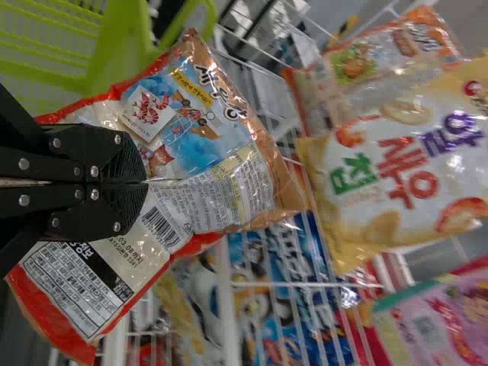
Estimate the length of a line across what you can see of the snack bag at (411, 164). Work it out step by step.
Physical span ≈ 16.2 cm
Opposite edges: (390, 102), (437, 237)
Span in the image = √((437 - 390)² + (237 - 102)²) = 143 px
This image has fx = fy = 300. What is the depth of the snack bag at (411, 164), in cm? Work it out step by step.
Distance from the camera = focal length · physical span / span in the image = 300 · 16.2 / 143 = 34.0 cm
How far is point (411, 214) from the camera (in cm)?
31.2
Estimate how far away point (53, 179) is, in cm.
11.1
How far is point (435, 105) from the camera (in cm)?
33.0
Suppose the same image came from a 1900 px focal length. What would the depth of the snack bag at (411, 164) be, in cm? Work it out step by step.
Distance from the camera = focal length · physical span / span in the image = 1900 · 16.2 / 143 = 215.2 cm
